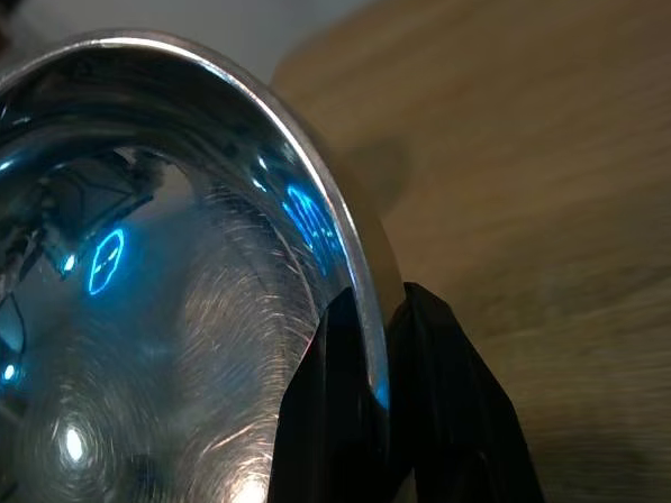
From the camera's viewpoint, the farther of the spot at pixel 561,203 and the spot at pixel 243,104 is the spot at pixel 561,203.
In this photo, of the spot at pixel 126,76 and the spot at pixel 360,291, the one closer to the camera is the spot at pixel 360,291.
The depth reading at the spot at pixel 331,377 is 7 cm.
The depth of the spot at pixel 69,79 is 12 cm.
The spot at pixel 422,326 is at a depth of 8 cm.
